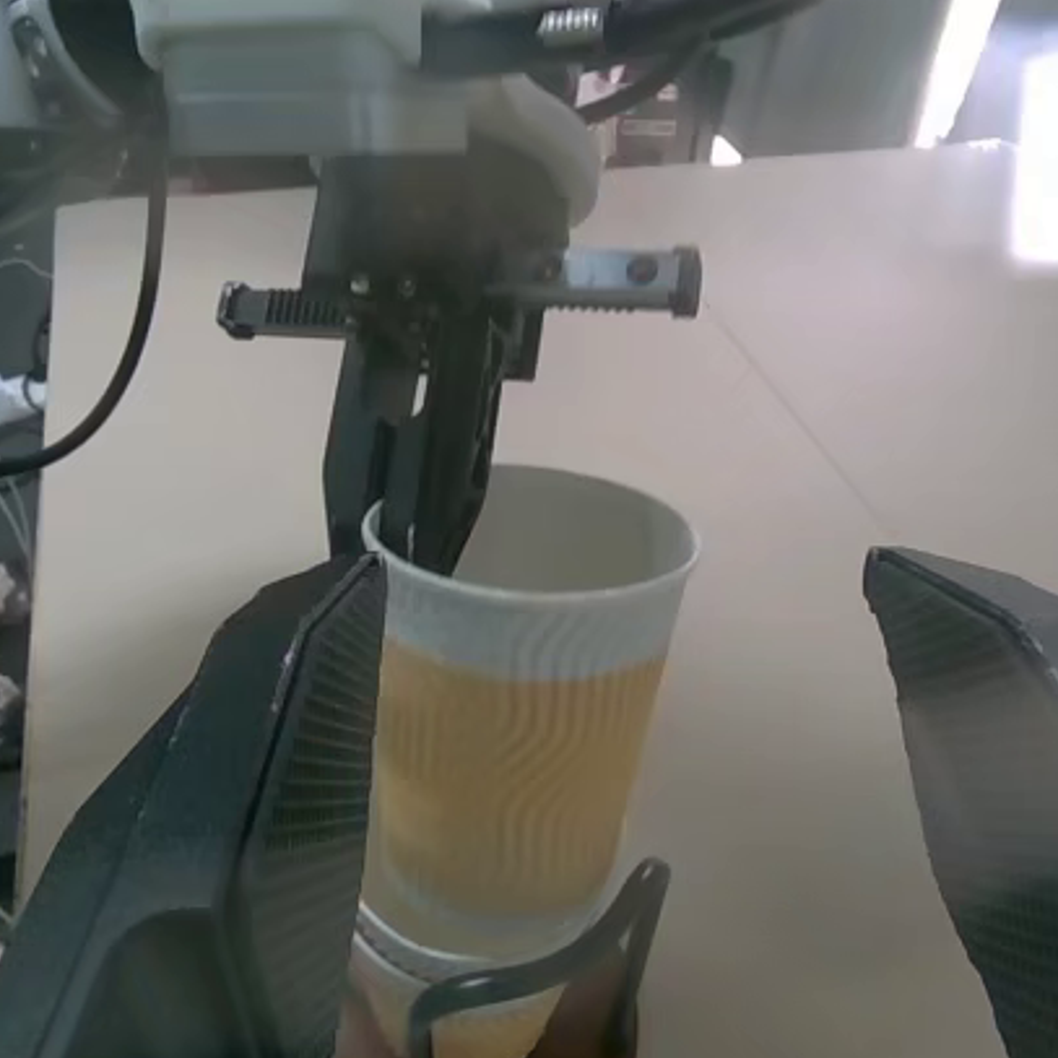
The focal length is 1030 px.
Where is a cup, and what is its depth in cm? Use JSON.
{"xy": [523, 664], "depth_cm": 19.3}
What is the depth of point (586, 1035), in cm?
30.8
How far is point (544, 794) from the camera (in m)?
0.21
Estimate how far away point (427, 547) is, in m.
0.21
